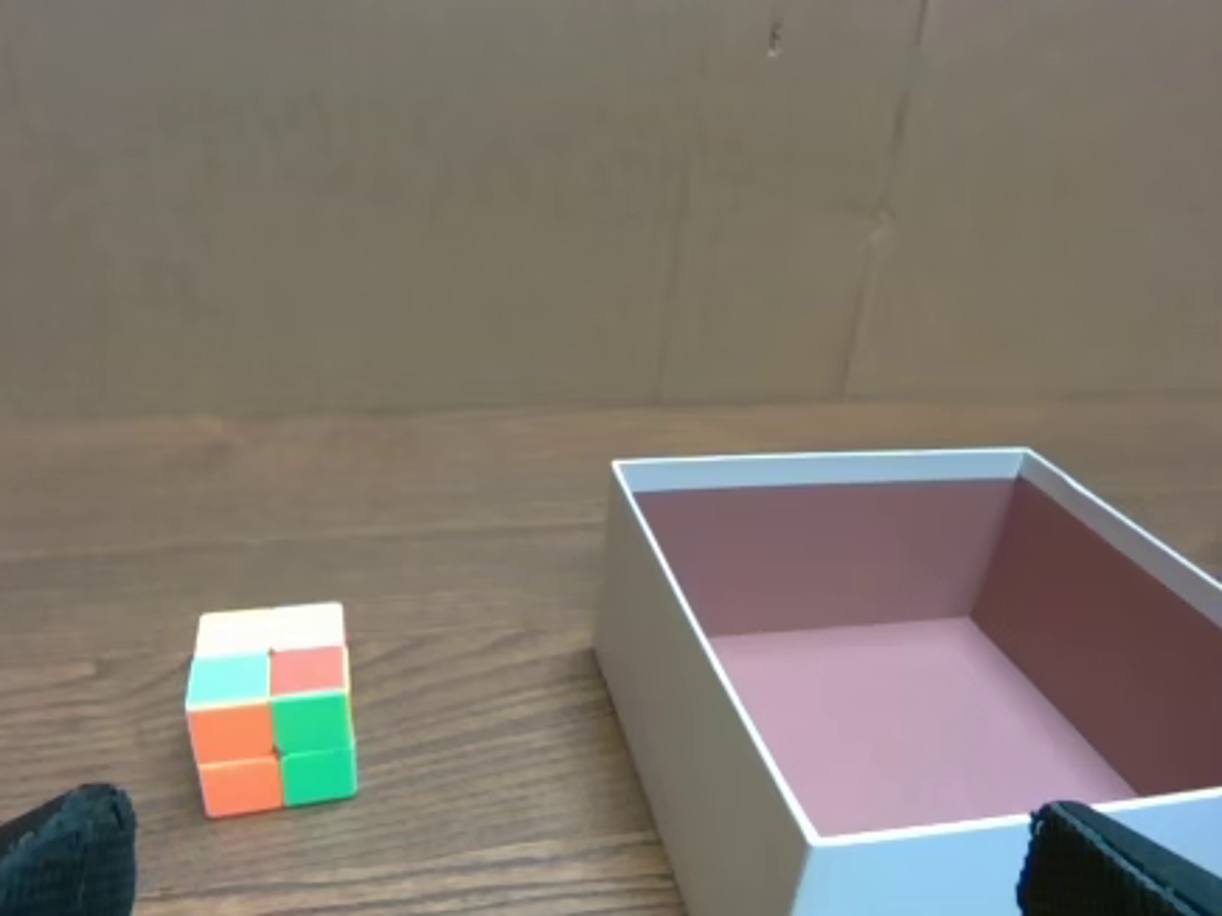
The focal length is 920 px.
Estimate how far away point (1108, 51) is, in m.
0.60
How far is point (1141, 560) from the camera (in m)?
0.34
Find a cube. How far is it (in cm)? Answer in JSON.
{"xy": [265, 703], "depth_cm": 28.4}
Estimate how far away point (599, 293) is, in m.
0.60
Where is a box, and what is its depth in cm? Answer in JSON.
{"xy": [914, 650], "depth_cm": 41.6}
